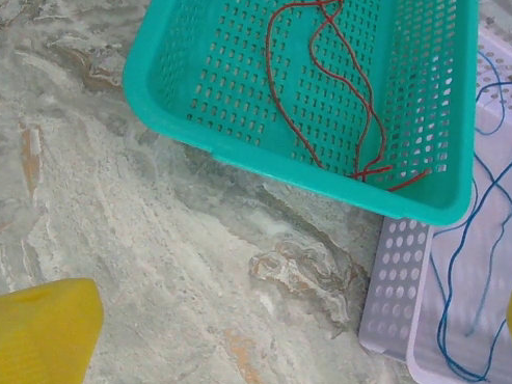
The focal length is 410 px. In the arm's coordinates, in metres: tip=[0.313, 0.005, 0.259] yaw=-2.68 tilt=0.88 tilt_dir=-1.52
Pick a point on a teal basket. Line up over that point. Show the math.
Teal basket: pixel (196, 88)
Where the gripper would land: (161, 296)
Offset right in the picture ≈ 0.010 m
Offset up in the picture ≈ 0.171 m
Picture right, in the arm's axes = (cos(yaw), sin(yaw)) = (cos(-2.68), sin(-2.68)) = (-0.895, -0.445)
Picture up, in the arm's axes = (-sin(yaw), cos(yaw)) = (0.445, -0.895)
Move = offset right × picture right + offset up × picture up = 0.010 × (-0.895, -0.445) + 0.171 × (0.445, -0.895) = (0.067, -0.157) m
New position = tip + move = (0.313, 0.005) + (0.067, -0.157) = (0.380, -0.152) m
Distance to move = √(0.067² + (-0.157)²) = 0.171 m
Lined up before moving (within 0.02 m)? 0.171 ≥ 0.02, so no
